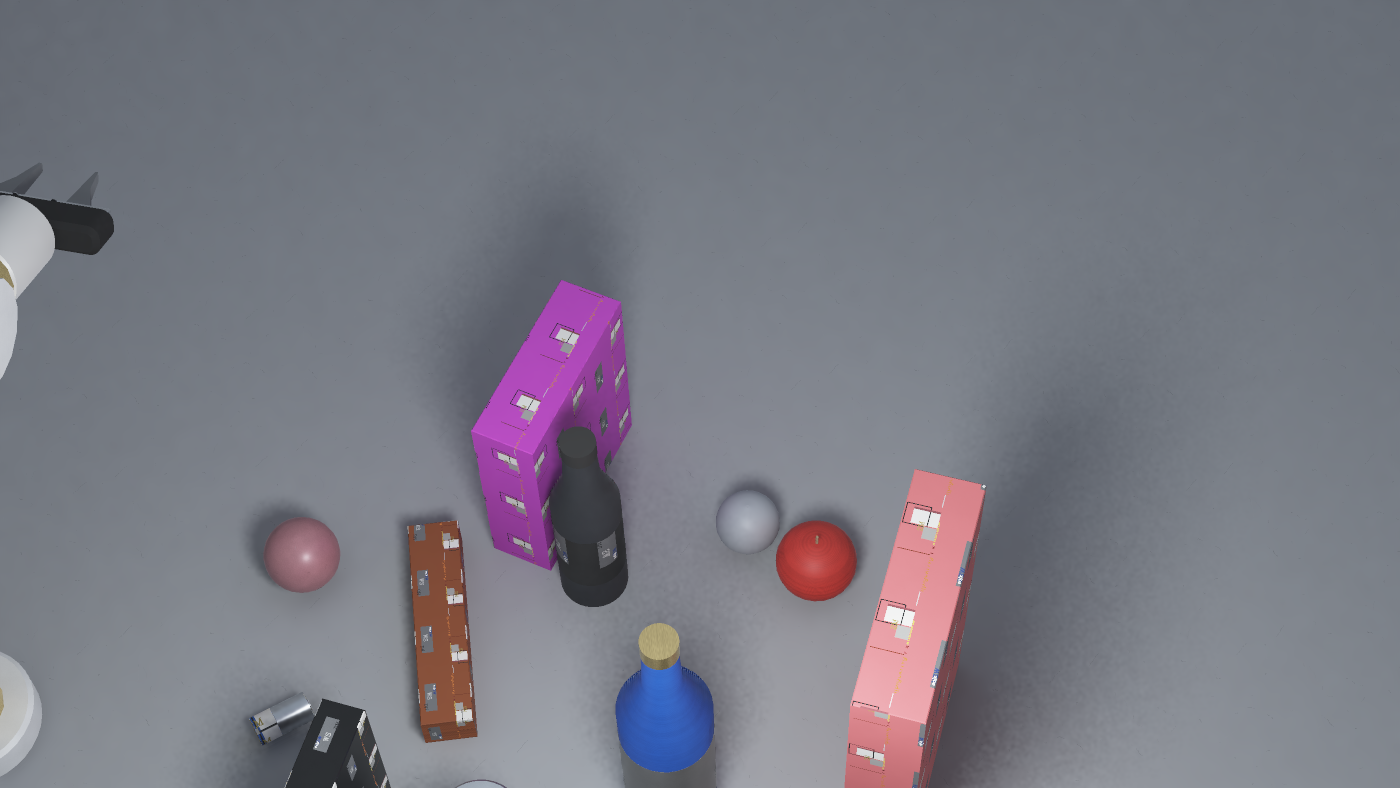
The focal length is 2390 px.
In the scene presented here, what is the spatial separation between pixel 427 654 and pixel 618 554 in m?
0.18

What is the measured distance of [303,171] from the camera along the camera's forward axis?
237.2 cm

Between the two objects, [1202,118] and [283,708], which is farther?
[1202,118]

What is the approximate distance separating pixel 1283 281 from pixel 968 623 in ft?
1.58

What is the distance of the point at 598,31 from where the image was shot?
2461 mm

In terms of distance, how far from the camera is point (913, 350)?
224.3 cm

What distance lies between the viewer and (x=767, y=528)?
82.39 inches

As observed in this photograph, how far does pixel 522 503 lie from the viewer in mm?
2038

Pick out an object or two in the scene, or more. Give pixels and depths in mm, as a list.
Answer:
- ball (747, 522): 2087 mm

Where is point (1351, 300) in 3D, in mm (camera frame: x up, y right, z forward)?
(88, 617, 2262)

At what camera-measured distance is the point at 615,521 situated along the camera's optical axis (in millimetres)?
2004

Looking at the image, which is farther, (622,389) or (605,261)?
(605,261)

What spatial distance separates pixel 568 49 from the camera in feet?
8.04

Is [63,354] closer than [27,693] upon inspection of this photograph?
No

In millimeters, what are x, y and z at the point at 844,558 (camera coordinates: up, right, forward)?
(-142, 125, 2062)

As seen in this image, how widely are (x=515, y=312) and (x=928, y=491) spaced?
604 millimetres

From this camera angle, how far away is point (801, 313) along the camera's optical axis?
2.27 m

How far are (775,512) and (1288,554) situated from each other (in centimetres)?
45.7
